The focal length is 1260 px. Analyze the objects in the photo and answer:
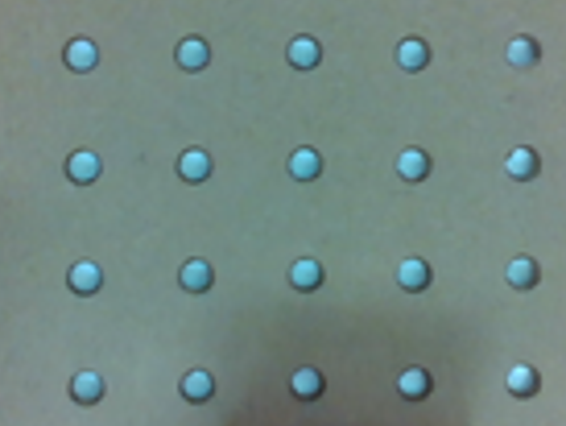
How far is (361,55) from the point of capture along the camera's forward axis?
293 mm

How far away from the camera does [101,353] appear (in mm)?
292

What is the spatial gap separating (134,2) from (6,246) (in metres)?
0.063

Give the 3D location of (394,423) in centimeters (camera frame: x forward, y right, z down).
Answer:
(29.5, 2.6, 4.9)

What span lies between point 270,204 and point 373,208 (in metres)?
0.024

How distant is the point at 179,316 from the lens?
292mm

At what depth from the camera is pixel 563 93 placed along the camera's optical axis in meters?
0.295

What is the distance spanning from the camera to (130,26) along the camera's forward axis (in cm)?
29.0

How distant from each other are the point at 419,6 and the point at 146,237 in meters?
0.082

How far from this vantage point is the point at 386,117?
0.963ft

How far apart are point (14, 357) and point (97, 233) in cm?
3.4

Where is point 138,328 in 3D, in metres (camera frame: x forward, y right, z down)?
(0.292, -0.033, 0.027)

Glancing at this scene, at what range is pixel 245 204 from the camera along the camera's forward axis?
0.292 metres

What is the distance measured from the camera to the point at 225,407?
11.55 inches

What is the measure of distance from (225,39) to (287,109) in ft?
0.070

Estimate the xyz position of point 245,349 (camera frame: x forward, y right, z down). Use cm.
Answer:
(29.3, -0.9, 3.2)

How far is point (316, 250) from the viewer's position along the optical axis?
0.293 m
